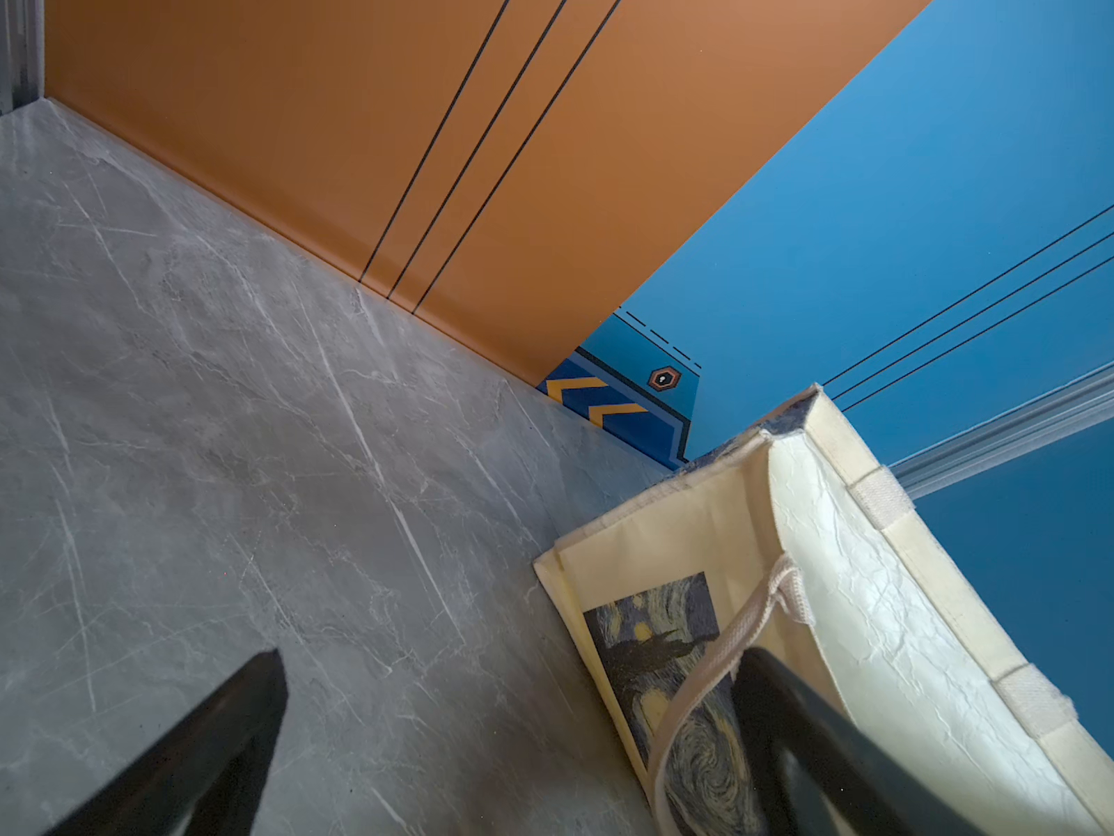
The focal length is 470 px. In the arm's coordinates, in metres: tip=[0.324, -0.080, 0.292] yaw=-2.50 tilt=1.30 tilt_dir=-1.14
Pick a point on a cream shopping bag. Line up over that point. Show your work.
Cream shopping bag: pixel (782, 550)
Spot straight below the gripper: (205, 804)
Offset right in the picture: about 0.213 m
Offset up in the picture: about 0.103 m
Picture right, in the arm's axes = (cos(yaw), sin(yaw)) = (cos(-2.50), sin(-2.50)) = (-0.801, -0.598)
Picture up, in the arm's axes = (-sin(yaw), cos(yaw)) = (0.598, -0.801)
Move = offset right * picture right + offset up * picture up = 0.213 * (-0.801, -0.598) + 0.103 * (0.598, -0.801) = (-0.109, -0.210) m
New position = tip + move = (0.324, -0.080) + (-0.109, -0.210) = (0.215, -0.290) m
Distance to move = sqrt((-0.109)^2 + (-0.210)^2) = 0.237 m
Lined up before the move (within 0.02 m)? 0.237 >= 0.02, so no
